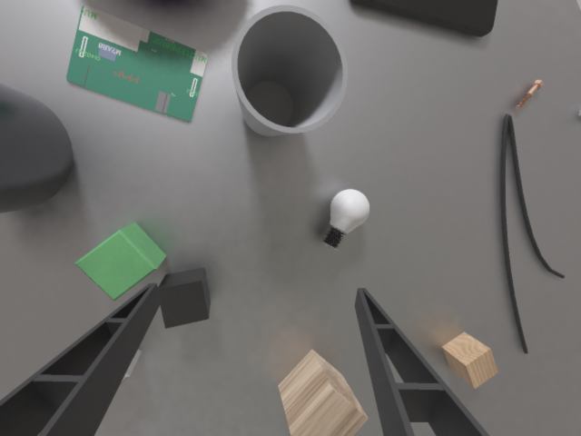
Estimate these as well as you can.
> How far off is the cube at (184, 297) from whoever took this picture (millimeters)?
204
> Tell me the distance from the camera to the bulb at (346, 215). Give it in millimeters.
227
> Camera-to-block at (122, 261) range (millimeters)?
187
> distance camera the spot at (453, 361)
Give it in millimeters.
300
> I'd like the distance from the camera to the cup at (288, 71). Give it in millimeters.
203
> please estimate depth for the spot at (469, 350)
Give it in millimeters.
291
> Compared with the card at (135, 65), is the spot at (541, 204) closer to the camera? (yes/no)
No.
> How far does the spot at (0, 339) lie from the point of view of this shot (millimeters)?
208
